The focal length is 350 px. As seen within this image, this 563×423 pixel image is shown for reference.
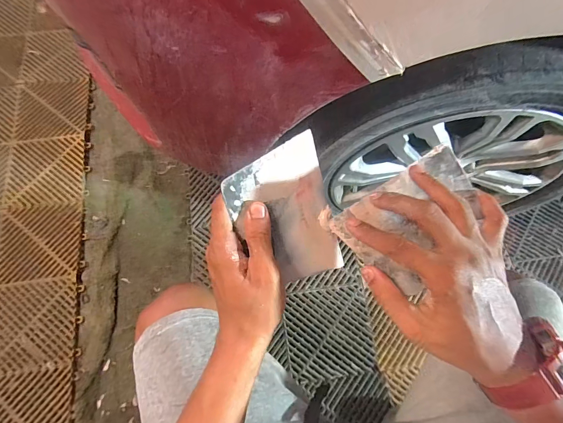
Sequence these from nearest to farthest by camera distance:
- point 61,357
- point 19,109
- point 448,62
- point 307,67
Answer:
point 307,67
point 448,62
point 61,357
point 19,109

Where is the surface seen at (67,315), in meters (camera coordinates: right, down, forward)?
(-0.498, 0.243, 0.817)

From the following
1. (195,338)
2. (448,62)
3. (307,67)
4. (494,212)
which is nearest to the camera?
(494,212)

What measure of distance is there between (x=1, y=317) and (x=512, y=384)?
0.991 m

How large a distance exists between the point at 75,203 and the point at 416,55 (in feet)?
2.941

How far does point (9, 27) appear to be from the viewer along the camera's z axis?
111.0 centimetres

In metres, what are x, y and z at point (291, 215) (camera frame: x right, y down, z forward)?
(0.010, 0.004, 0.344)

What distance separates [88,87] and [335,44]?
0.971 m

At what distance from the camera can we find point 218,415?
0.312 metres

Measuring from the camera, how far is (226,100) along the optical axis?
0.439 meters

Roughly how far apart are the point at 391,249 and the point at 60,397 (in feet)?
2.723

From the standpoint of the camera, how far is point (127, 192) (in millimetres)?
933

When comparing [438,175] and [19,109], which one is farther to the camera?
[19,109]

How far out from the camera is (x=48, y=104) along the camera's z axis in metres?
1.020

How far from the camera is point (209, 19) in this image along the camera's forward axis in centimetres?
34.3

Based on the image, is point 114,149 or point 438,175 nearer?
point 438,175

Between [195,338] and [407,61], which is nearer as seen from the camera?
[407,61]

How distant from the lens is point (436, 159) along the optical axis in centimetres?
34.4

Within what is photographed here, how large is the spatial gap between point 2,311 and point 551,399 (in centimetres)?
101.8

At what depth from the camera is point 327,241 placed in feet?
1.189

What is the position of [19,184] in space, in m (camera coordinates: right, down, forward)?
(-0.694, -0.073, 0.930)

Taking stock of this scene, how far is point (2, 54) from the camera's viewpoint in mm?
1090

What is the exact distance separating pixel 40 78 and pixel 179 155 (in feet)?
2.373
